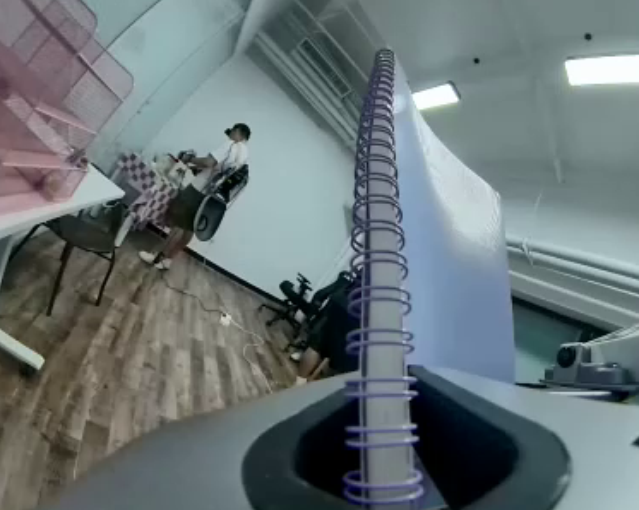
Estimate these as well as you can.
Estimate the distance between the camera and the spot at pixel (605, 206). (in feet) Just the number.
4.6
Estimate the distance between the camera and the spot at pixel (281, 112). (in feet) Just the number.
11.6
Estimate the distance between the camera and the spot at pixel (262, 322). (in feet) Just the number.
10.4
Estimate the distance between the camera and the spot at pixel (307, 93). (in feet) Just the number.
10.9
Estimate the distance between the camera and the spot at pixel (235, 134). (in feet) Just the number.
8.3
Estimate the distance between the camera and the spot at pixel (184, 355). (in feet) Just the number.
5.5
Checking: how far is the spot at pixel (170, 269) from the spot at pixel (605, 206)? (in feet) Just the number.
14.4
How far away from the viewer does the spot at pixel (170, 269) sit? (in feet) Just the number.
9.0
